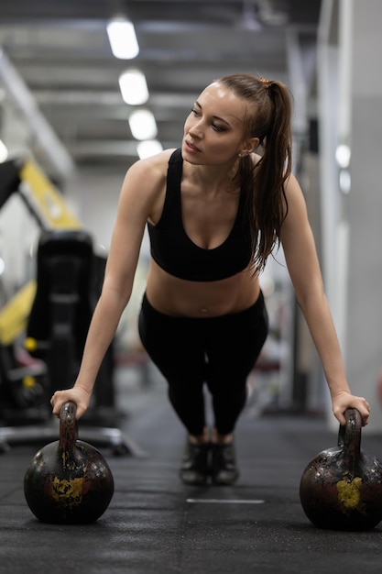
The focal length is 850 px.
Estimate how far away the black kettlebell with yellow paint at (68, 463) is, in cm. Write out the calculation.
Edge pixels: (68, 402), (68, 524)
Actual size ≈ 25.8 cm
Size in the image = 524 − 402 = 122 px
Distance = focal length × actual size ÷ size in the image = 850 × 25.8 ÷ 122 = 179.8 cm
